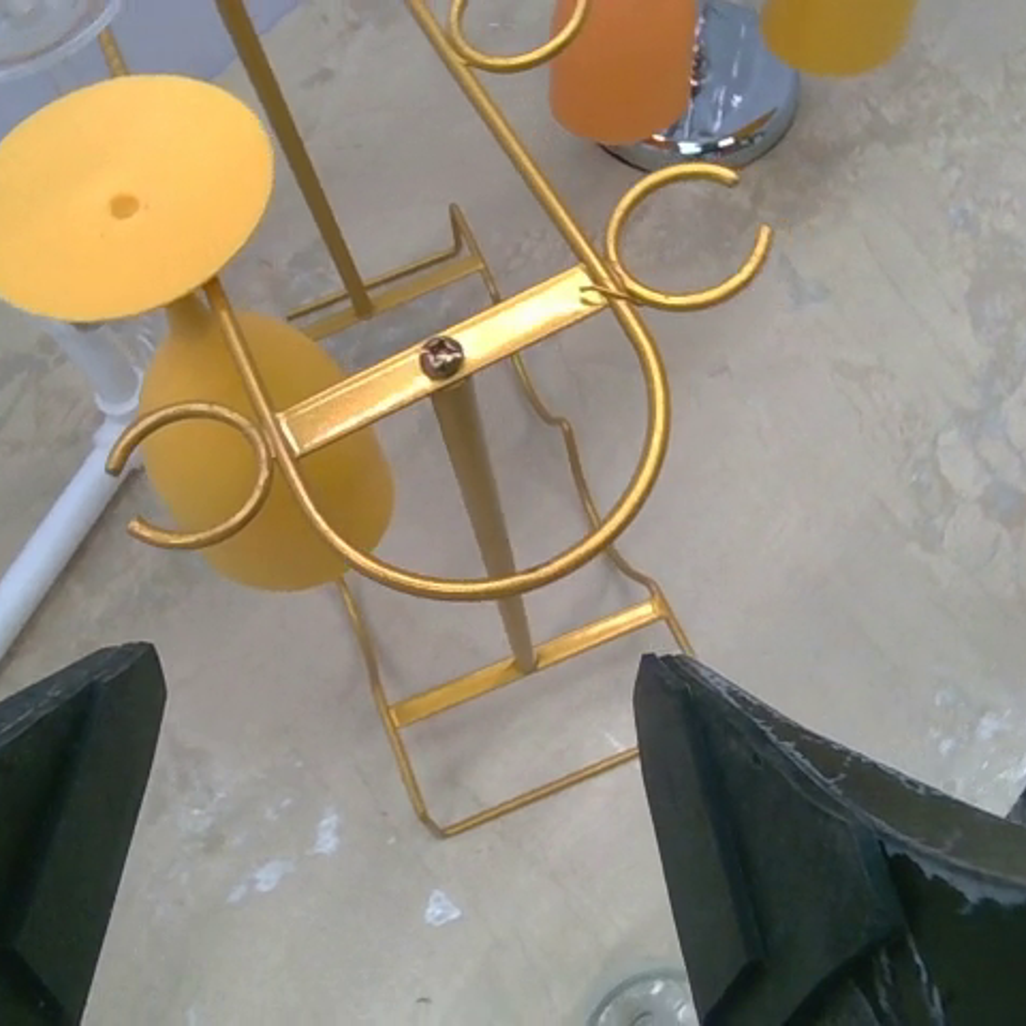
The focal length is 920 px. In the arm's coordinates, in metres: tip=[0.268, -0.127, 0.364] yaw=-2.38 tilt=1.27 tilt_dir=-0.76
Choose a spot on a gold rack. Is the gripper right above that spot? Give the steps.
Gold rack: pixel (432, 372)
Going straight down, the gripper lands at: (511, 854)
Error right in the picture ≈ 0.003 m
Error up in the picture ≈ 0.068 m
Picture right, in the arm's axes = (cos(yaw), sin(yaw)) = (cos(-2.38), sin(-2.38)) = (-0.724, -0.690)
Picture up, in the arm's axes = (-sin(yaw), cos(yaw)) = (0.690, -0.724)
Move = error right * picture right + error up * picture up = 0.003 * (-0.724, -0.690) + 0.068 * (0.690, -0.724) = (0.045, -0.051) m
Goal = tip + move = (0.268, -0.127) + (0.045, -0.051) = (0.313, -0.178) m
Length of the move = sqrt(0.045^2 + (-0.051)^2) = 0.068 m
Lined up (within 0.02 m)? 0.068 >= 0.02, so no
